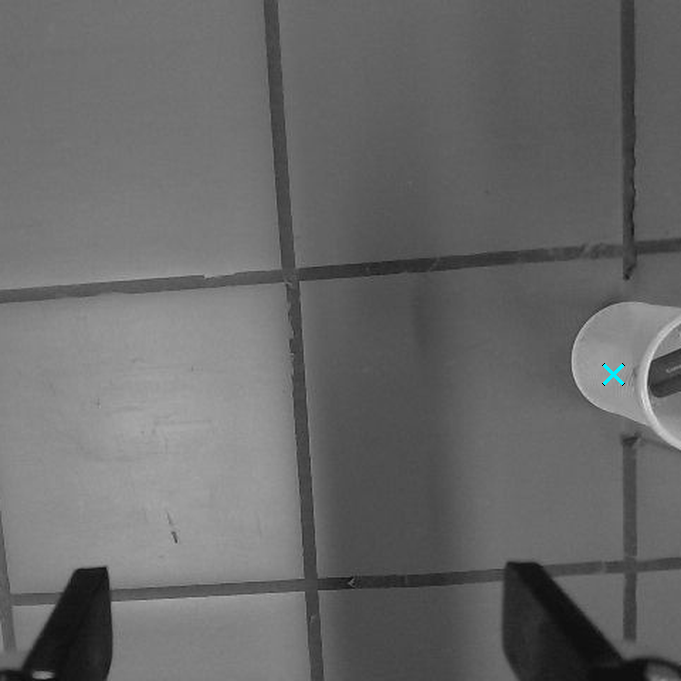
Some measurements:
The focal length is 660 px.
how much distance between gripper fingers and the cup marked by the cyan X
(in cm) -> 33.9
